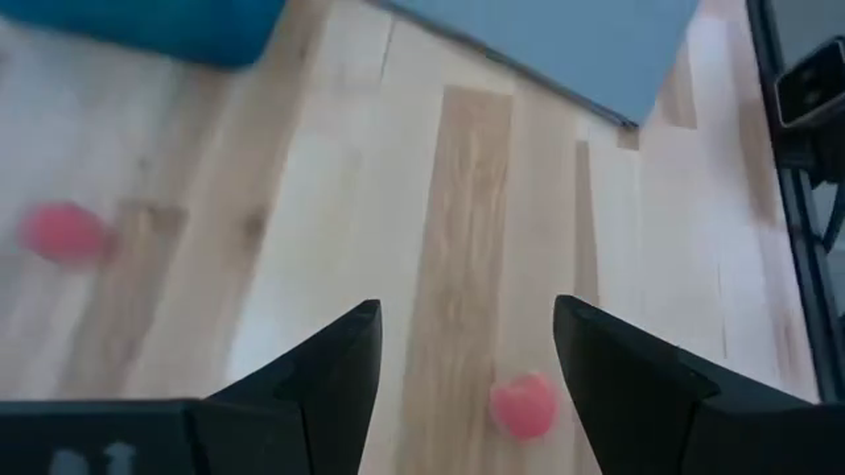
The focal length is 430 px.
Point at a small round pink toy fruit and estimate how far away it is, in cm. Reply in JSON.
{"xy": [523, 400], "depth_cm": 21.8}
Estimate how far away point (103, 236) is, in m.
0.223
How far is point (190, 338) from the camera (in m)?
0.217
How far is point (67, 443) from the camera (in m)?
0.036
